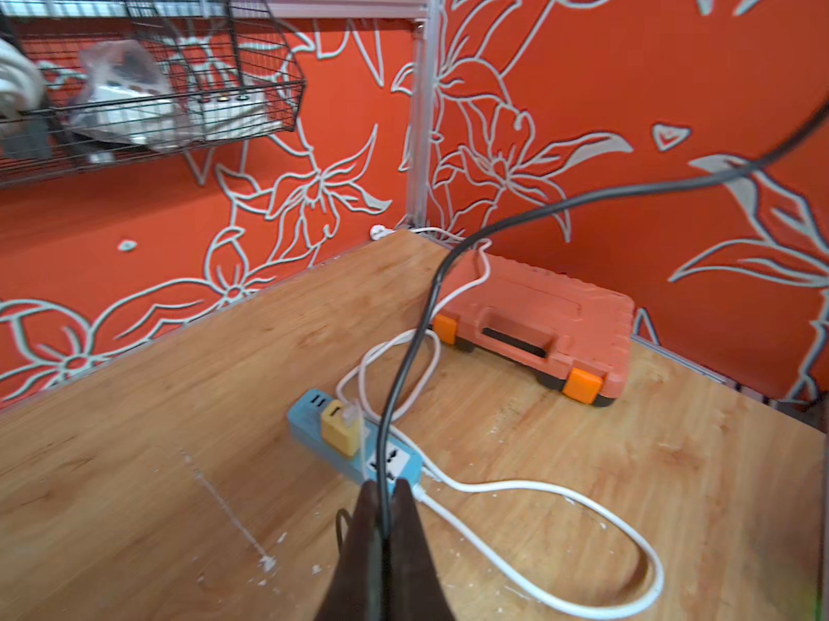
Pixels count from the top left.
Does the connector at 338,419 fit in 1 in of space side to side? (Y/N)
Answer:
N
